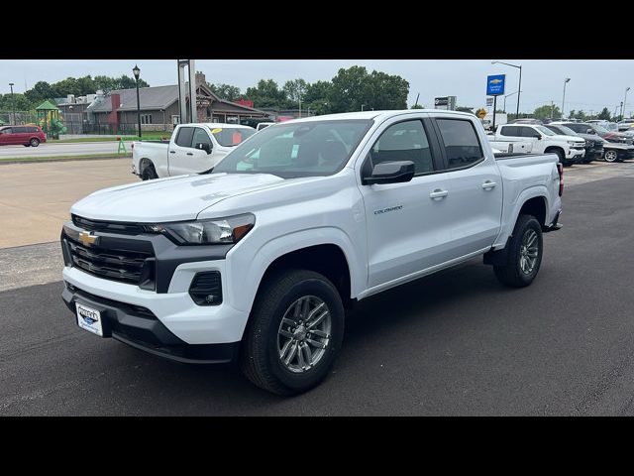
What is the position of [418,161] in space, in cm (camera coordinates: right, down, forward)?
(88, -67, 480)

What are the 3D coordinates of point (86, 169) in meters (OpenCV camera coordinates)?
(-9.00, -2.69, 21.56)

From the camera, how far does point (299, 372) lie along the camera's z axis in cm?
366

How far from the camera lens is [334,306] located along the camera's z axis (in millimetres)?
3822

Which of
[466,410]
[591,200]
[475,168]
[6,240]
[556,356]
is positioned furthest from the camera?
[591,200]

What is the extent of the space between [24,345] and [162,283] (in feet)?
7.25

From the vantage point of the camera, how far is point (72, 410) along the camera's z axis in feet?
11.6

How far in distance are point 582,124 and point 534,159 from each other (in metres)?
26.7

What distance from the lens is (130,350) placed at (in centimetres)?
451

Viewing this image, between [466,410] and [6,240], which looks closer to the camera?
[466,410]

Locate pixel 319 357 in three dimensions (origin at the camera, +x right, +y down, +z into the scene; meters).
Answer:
(0.02, 0.82, 3.80)

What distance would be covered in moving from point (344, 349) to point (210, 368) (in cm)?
109

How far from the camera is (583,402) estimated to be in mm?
3551

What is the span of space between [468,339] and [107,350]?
299 centimetres

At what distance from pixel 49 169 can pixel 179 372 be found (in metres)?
19.9

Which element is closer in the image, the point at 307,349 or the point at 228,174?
the point at 307,349

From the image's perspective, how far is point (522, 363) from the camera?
4168 millimetres

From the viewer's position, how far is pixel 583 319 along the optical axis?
5156 mm

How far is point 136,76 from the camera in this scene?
33.5 metres

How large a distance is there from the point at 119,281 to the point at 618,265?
6486 mm

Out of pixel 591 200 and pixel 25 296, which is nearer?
pixel 25 296

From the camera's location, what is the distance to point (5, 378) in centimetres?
401

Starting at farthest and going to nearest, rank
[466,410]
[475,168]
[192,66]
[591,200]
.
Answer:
[192,66] > [591,200] > [475,168] > [466,410]
